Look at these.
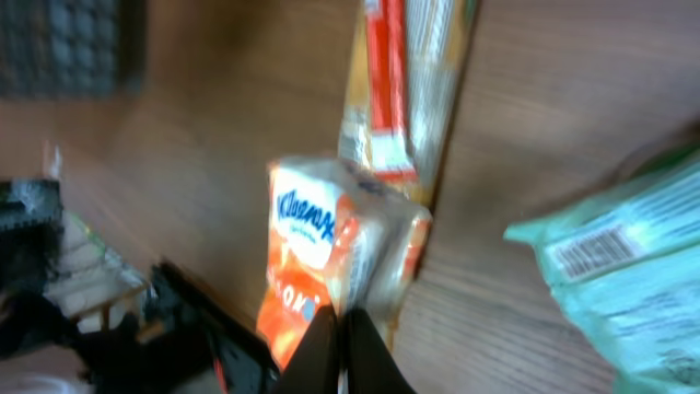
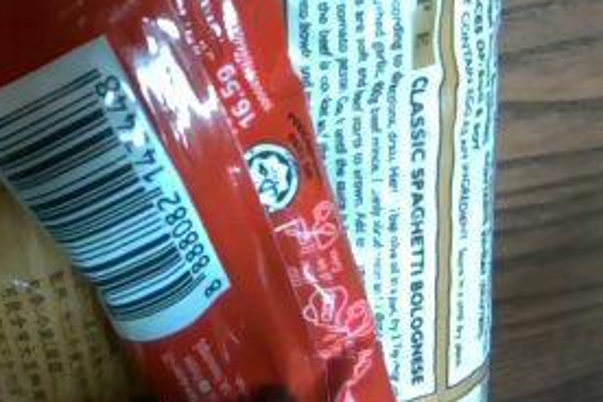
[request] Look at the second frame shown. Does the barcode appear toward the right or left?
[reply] left
